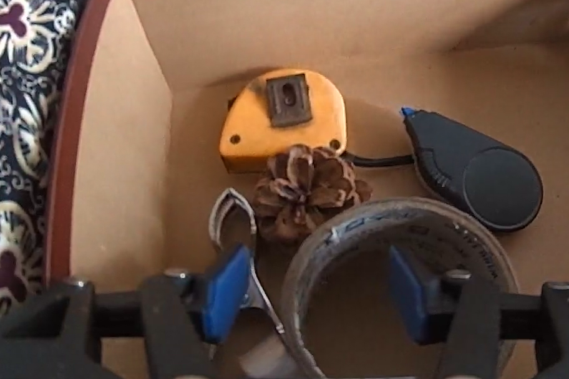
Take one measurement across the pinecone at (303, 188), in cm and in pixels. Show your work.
Actual size: about 4.6 cm
Edge pixels: (257, 217), (347, 161)
Apparent size = sqrt((347 - 257)^2 + (217 - 161)^2) = 106 px
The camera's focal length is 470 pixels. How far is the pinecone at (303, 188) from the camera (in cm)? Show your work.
Depth = focal length * actual size / apparent size = 470 * 4.6 / 106 = 20.4 cm
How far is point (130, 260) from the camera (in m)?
0.166
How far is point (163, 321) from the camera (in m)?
0.077
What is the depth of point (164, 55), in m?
0.238
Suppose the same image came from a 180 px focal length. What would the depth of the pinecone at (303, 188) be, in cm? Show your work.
Depth = focal length * actual size / apparent size = 180 * 4.6 / 106 = 7.8 cm
